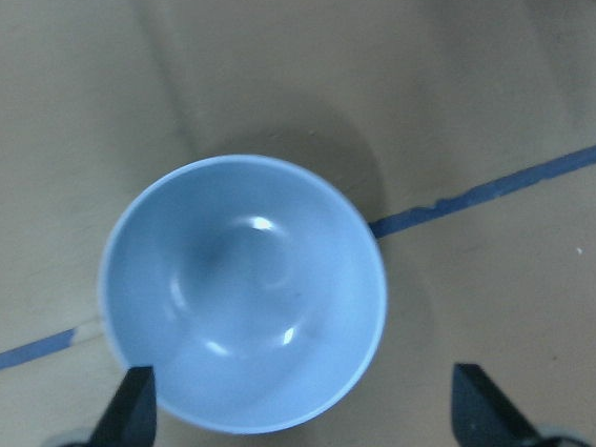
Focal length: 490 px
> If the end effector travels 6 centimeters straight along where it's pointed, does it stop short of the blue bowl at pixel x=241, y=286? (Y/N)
Y.
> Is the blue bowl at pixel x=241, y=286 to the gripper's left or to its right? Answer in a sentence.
From the hand's current position, the blue bowl at pixel x=241, y=286 is to the left.
